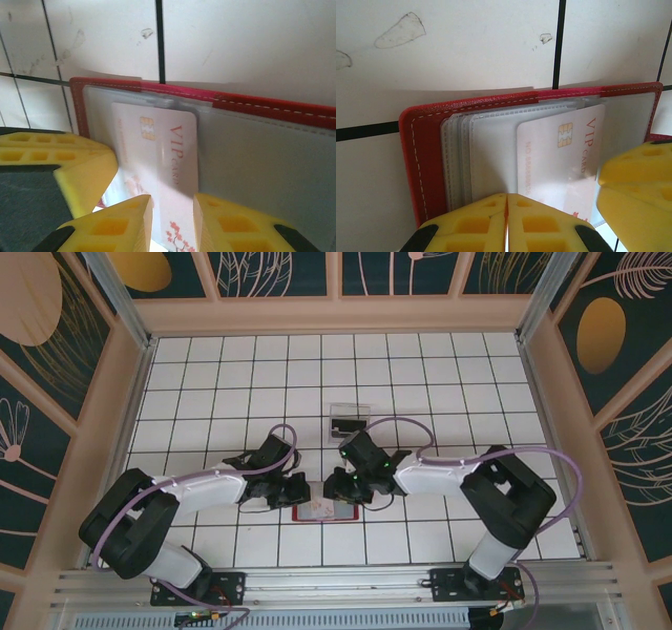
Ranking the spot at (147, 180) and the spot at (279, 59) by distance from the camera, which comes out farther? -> spot at (147, 180)
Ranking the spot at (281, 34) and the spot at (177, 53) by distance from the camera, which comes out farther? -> spot at (177, 53)
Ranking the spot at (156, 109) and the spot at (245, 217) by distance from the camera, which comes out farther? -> spot at (156, 109)
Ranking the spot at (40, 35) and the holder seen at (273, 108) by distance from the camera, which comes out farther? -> spot at (40, 35)
